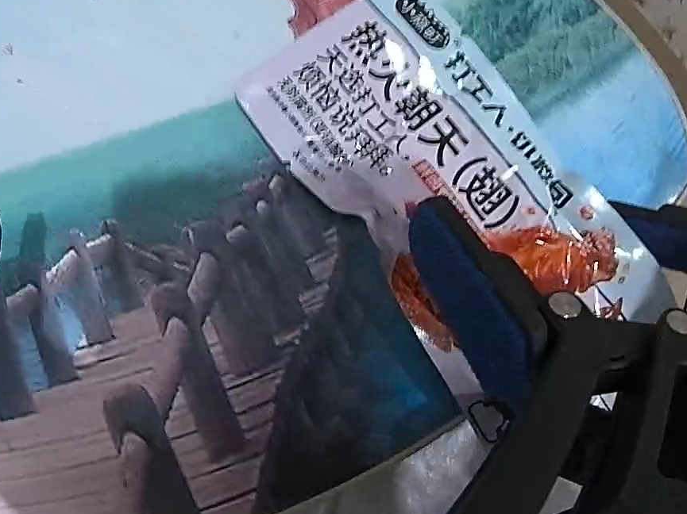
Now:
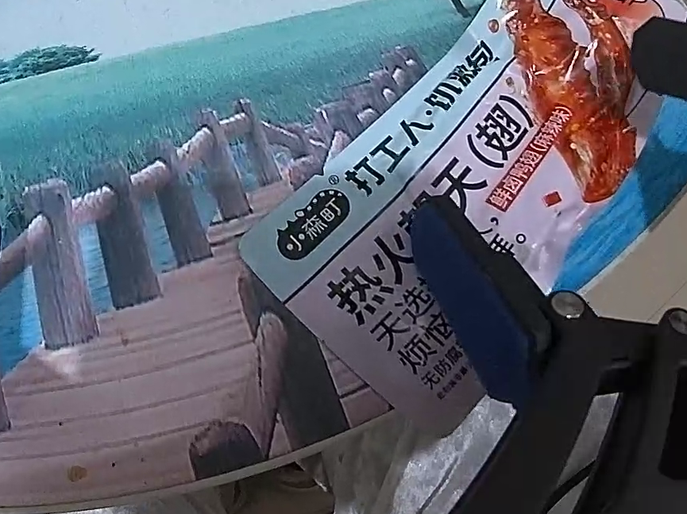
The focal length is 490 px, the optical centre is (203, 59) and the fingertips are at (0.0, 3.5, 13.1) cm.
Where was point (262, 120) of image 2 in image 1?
[127, 243]
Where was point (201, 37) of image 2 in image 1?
[76, 147]
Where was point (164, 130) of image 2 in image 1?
[35, 253]
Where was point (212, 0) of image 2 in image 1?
[87, 102]
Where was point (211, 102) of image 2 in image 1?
[81, 222]
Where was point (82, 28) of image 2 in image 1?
out of view
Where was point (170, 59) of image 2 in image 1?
[46, 172]
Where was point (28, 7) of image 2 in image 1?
out of view
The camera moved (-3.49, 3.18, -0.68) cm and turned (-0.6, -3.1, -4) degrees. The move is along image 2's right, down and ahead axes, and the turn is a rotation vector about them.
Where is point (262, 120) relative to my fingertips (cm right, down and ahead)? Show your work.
In image 1: (127, 243)
Lens distortion: small
Without the rotation = (127, 243) rotated by (0.6, 3.1, 4) degrees = (142, 231)
Disparity in x = 142 - 262 = -120 px
Pixels from centre = 142 - 203 = -61 px
Depth = (focal length * move right - pixels from centre * move ahead) / disparity = (490 * (-3.49) - (-61) * (-0.68)) / (-120) = (-1710.1 - 41.48) / (-120) = -1751.58 / (-120) = 14.6 cm
Right of the camera = (x - centre x) * depth / focal length = (262 - 203) * 14.6 / 490 = 1.8 cm
Down from the camera = (y - centre y) * depth / focal length = (120 - 59) * 14.6 / 490 = 1.8 cm
Offset = (right, down, depth) - fingertips = (1.8, 1.8, 14.6) - (0.0, 3.5, 13.1) = (1.8, -1.7, 1.5) cm
Would closing now pinch that exact spot? no
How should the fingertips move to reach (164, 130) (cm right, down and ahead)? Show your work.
In image 1: (35, 253)
Lens distortion: too large to triangulate
Estimated depth: about 14.0 cm
Right of the camera = (x - centre x) * depth / focal length = (164 - 203) * 14.0 / 490 = -1.1 cm
Down from the camera = (y - centre y) * depth / focal length = (130 - 59) * 14.0 / 490 = 2.0 cm
Offset = (right, down, depth) - fingertips = (-1.1, 2.0, 14.0) - (0.0, 3.5, 13.1) = (-1.1, -1.5, 0.9) cm
Would closing now pinch that exact spot? maybe
